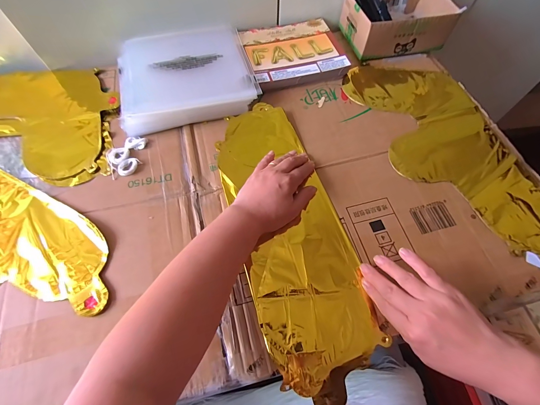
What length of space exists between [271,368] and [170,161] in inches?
12.86

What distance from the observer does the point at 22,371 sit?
0.300 meters

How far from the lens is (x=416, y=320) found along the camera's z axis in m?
0.276

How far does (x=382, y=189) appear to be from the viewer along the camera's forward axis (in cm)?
40.6

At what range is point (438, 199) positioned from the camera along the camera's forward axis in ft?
1.320

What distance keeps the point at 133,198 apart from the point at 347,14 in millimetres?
542

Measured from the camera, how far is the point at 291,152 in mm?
429

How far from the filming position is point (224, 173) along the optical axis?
16.31 inches

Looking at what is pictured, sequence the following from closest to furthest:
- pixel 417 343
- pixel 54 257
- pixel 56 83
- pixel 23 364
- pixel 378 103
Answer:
1. pixel 417 343
2. pixel 23 364
3. pixel 54 257
4. pixel 378 103
5. pixel 56 83

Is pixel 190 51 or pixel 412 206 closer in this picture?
pixel 412 206

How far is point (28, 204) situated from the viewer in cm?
39.5

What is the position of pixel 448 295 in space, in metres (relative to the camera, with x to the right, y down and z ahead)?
(0.183, 0.095, 0.276)

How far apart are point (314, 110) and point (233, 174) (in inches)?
7.69

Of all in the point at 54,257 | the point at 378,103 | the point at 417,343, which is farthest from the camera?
the point at 378,103

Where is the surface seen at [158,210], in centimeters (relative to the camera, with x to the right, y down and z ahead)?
(-15.9, 1.2, 38.6)

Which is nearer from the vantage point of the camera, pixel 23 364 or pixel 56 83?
pixel 23 364

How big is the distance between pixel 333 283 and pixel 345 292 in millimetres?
18

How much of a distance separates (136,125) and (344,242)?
1.216ft

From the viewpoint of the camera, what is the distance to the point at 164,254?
1.173 ft

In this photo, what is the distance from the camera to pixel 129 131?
1.441 feet

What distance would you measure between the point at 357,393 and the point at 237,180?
1.305 ft

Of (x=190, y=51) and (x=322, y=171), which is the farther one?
(x=190, y=51)

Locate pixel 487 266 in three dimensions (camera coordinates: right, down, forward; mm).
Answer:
(287, 84, 357)
